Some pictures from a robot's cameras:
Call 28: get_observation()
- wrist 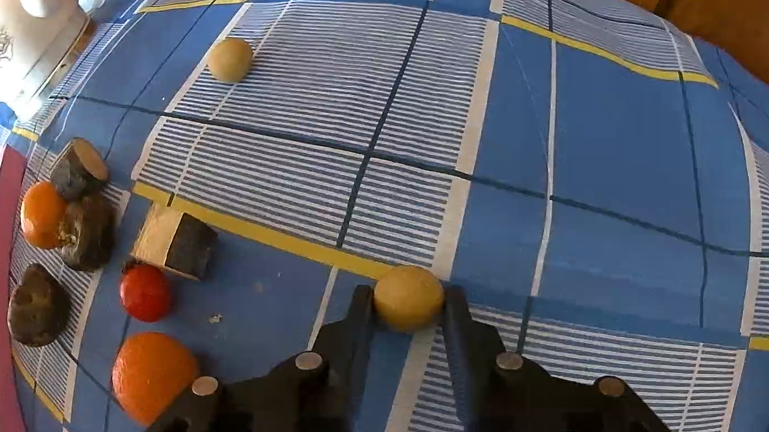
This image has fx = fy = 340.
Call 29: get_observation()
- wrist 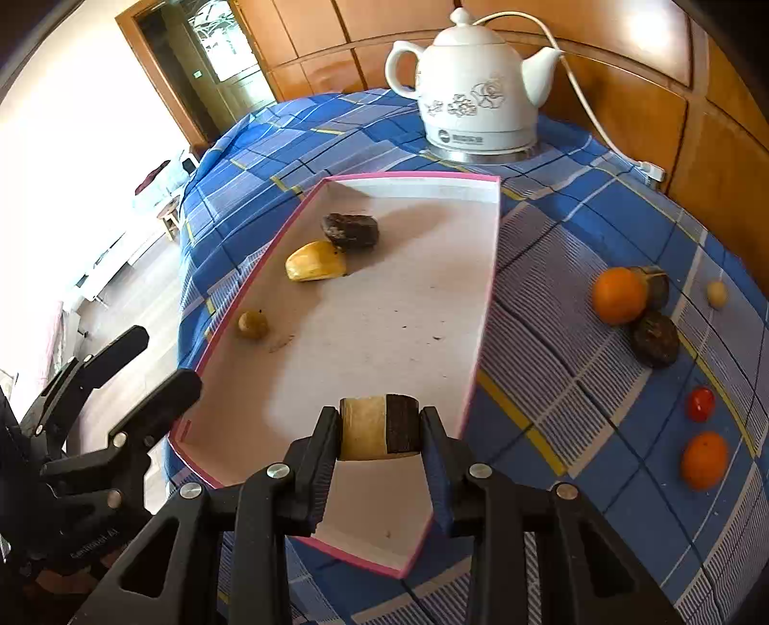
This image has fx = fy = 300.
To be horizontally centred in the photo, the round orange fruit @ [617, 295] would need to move left.
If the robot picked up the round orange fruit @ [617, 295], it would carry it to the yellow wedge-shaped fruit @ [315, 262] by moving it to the left in the frame.
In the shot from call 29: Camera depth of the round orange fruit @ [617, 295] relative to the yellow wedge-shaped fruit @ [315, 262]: closer.
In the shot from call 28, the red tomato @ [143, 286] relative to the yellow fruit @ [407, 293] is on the left.
